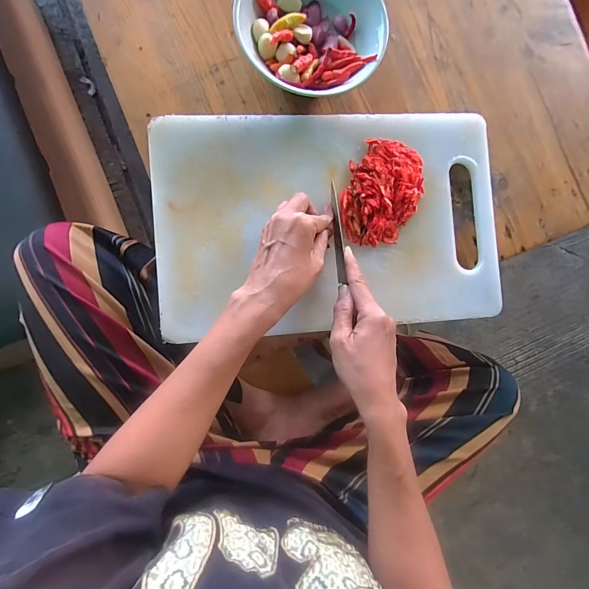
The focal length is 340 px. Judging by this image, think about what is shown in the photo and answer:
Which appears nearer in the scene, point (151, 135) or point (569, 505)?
point (151, 135)

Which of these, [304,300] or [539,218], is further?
[539,218]

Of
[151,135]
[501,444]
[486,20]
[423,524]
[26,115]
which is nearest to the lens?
[423,524]

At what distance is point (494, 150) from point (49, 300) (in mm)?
567

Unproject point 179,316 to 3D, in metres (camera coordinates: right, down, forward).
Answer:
(-0.123, 0.023, 0.365)

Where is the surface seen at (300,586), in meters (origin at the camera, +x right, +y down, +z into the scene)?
(0.004, 0.209, 0.243)

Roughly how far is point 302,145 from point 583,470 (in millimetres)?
1385

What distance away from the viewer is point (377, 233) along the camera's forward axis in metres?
0.39

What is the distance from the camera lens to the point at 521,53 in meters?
0.44

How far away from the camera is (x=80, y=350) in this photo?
0.39m

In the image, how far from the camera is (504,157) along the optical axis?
435 mm

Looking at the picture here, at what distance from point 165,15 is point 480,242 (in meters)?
0.45

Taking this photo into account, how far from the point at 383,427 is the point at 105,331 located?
32.0 centimetres

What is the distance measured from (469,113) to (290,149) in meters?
0.23

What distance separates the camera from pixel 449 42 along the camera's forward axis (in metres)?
0.43

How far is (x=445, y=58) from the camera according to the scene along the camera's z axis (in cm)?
42.7

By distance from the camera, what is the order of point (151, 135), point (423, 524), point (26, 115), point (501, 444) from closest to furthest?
1. point (423, 524)
2. point (151, 135)
3. point (26, 115)
4. point (501, 444)

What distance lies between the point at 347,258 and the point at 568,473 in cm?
125.4

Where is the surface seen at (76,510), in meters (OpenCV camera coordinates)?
(-0.157, 0.155, 0.245)

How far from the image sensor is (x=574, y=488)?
108.9 cm

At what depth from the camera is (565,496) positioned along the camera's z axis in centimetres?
108.3

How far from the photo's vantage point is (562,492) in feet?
3.54

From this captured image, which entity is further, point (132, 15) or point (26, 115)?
point (26, 115)
